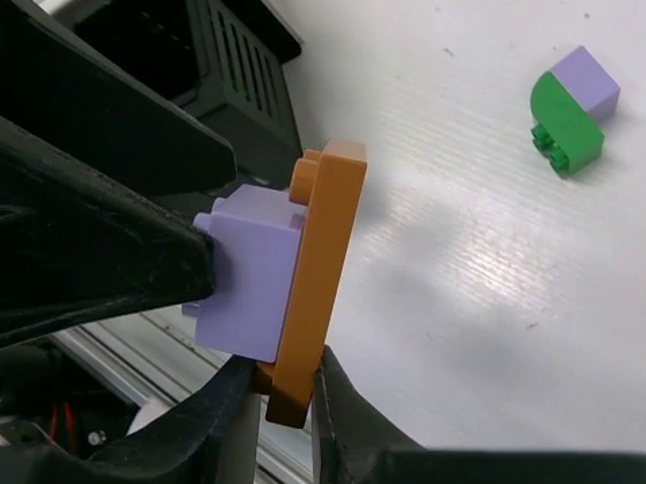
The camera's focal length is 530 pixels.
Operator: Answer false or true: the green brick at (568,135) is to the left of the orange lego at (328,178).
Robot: false
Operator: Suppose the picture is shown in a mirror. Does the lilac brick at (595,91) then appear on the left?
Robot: yes
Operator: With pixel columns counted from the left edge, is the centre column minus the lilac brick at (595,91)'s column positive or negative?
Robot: negative
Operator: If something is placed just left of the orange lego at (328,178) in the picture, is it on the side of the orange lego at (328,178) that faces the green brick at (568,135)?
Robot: no
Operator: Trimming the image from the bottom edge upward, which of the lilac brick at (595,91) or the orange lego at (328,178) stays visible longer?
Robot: the lilac brick
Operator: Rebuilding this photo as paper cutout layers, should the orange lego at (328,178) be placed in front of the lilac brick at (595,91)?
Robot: yes
